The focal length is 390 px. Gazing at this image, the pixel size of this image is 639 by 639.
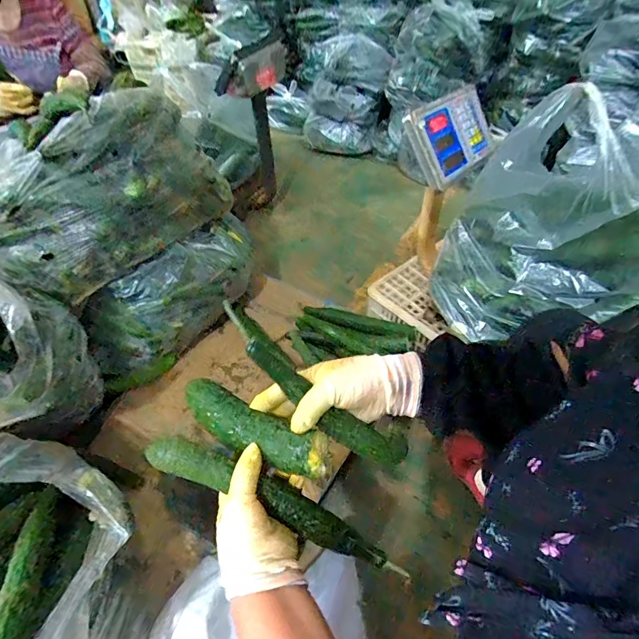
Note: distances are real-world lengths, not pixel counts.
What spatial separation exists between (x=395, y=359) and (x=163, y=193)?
23.87 inches

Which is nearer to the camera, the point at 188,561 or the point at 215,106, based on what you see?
the point at 188,561

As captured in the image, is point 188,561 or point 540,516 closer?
point 540,516

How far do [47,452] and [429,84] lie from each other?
1.825m

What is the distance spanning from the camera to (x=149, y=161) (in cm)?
73.3

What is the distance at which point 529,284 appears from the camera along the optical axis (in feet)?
1.971

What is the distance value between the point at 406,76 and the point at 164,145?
124.5cm

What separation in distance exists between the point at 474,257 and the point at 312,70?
77.01 inches

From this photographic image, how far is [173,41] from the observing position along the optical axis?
1967 mm

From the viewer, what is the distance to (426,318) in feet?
2.994

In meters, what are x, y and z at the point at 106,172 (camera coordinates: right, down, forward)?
(-0.362, -0.248, 0.689)

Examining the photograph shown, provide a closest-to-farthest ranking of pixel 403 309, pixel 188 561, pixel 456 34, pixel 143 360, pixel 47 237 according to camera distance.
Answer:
pixel 188 561, pixel 47 237, pixel 143 360, pixel 403 309, pixel 456 34

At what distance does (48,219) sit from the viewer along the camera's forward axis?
0.657m

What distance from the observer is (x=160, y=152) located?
30.04 inches

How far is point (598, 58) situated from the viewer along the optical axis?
139.7 cm

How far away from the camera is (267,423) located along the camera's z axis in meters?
0.401

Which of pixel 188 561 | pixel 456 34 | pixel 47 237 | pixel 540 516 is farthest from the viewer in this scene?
pixel 456 34

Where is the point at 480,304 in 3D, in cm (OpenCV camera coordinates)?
(28.3, -2.5, 67.4)

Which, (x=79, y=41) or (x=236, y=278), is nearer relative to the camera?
(x=236, y=278)

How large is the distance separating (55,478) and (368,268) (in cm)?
112.7

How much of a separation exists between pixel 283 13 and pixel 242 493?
7.932 feet

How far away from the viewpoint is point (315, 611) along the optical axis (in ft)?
0.960

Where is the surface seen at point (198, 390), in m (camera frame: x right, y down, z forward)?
(-0.145, 0.087, 0.469)
